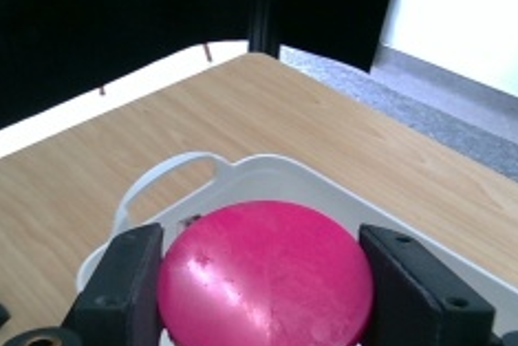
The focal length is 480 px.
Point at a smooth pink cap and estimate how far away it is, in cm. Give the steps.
Pixel: (265, 289)
Endpoints: (159, 295), (373, 295)
Span in the image = 373 - 159 = 214 px
Actual span: about 3.6 cm
Depth = focal length * actual span / span in the image = 480 * 3.6 / 214 = 8.1 cm
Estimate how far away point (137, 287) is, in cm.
7.6
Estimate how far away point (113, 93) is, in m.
1.442
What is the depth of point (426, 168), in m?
0.481
